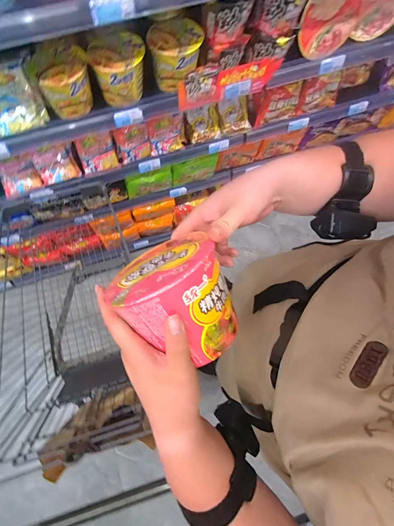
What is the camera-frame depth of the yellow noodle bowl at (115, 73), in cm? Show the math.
Opposite edges: (117, 30), (116, 108)
True span parallel to the image plane ~ 20.3 cm
Span in the image = sqrt((117 - 116)**2 + (108 - 30)**2) = 78 px
Focal length ~ 260 px
Depth = focal length * true span / span in the image = 260 * 20.3 / 78 = 67.7 cm
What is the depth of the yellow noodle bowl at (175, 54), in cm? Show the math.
Opposite edges: (175, 17), (175, 92)
True span parallel to the image plane ~ 20.0 cm
Span in the image = 92 - 17 = 75 px
Depth = focal length * true span / span in the image = 260 * 20.0 / 75 = 69.3 cm
